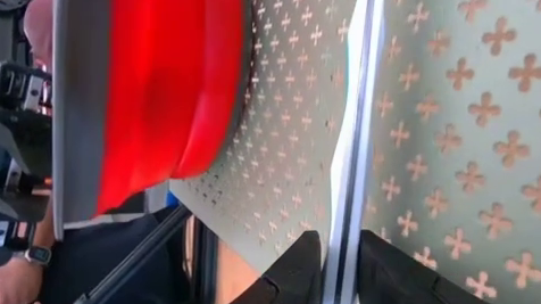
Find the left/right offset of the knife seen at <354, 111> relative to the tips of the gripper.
Right by 0.004 m.
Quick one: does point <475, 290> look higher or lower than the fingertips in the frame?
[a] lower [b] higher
a
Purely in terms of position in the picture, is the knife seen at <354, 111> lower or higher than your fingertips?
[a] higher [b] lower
a
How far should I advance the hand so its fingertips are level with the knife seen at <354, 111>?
0.005 m.
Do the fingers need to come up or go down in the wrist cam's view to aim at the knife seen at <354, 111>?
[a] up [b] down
a
